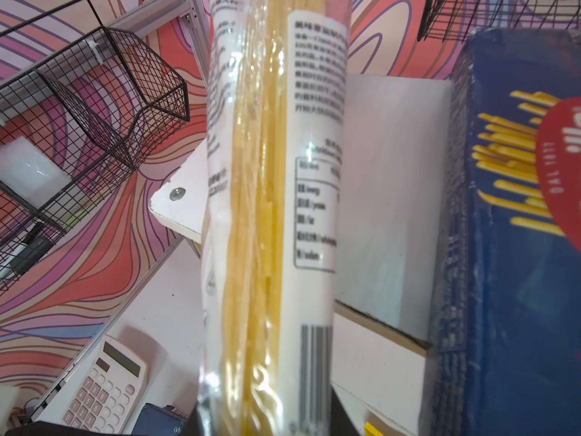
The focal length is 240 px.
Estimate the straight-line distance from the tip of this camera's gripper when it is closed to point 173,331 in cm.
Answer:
45.5

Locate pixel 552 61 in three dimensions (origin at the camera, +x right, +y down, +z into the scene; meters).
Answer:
(0.136, -0.077, 0.145)

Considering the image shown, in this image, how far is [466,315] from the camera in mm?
86

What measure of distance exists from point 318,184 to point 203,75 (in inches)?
23.87

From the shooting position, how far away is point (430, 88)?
0.21 m

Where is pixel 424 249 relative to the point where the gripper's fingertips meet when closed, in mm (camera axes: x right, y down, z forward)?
(78, -35, 37)

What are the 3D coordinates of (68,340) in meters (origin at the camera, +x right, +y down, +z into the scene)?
(-0.469, 0.243, 0.467)

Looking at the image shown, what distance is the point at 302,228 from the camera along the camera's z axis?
6.3 cm

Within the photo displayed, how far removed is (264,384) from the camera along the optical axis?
0.06 metres

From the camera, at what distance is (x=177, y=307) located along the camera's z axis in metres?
0.48

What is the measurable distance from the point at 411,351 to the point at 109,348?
20.34 inches

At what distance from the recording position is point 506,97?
0.445 ft

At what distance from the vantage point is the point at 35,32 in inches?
11.43

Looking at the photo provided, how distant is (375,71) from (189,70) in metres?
0.38

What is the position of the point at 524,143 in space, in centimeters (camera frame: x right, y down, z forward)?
(10.1, -3.0, 11.8)

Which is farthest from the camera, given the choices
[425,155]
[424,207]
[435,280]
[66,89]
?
[66,89]

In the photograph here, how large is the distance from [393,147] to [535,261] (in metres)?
0.10

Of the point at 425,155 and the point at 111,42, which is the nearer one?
the point at 425,155

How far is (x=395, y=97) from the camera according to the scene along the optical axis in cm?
20.9

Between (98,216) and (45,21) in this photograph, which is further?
(98,216)

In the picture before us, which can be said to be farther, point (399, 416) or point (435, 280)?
point (399, 416)

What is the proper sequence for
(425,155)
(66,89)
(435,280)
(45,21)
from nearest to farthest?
(435,280), (425,155), (66,89), (45,21)

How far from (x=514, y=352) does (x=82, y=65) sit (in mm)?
517

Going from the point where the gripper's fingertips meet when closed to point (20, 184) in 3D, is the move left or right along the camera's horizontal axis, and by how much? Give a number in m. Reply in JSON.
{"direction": "left", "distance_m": 0.280}

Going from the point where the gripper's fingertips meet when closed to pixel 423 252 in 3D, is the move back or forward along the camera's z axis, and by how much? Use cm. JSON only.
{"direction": "forward", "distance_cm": 3.6}

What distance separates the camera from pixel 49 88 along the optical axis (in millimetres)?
299

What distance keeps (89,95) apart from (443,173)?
483 millimetres
